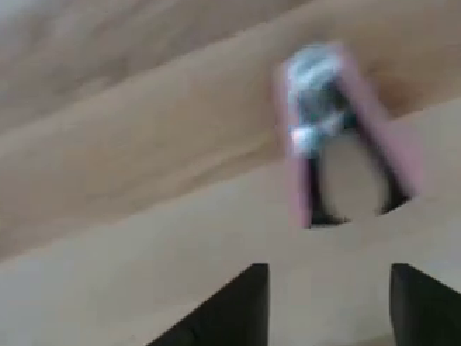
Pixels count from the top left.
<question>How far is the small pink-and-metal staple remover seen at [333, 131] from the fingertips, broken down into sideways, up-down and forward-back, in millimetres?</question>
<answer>Right by 3 millimetres / up by 28 millimetres / forward by 42 millimetres.</answer>
